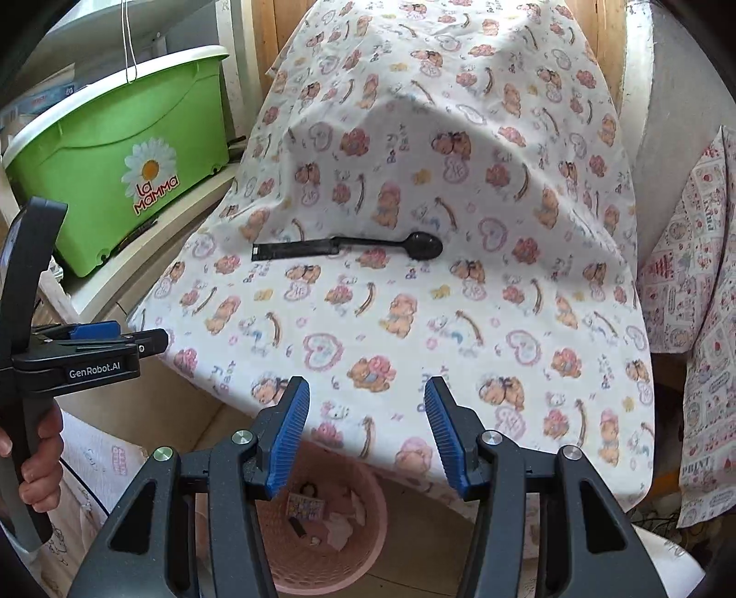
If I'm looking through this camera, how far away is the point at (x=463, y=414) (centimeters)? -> 8.6 cm.
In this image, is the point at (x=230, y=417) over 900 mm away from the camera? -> Nope.
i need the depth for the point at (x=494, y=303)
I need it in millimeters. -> 245 mm.
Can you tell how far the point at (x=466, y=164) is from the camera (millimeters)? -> 231 mm.
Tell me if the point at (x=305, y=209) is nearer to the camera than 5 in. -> Nope.
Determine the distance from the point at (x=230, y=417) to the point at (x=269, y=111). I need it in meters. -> 0.650 m.
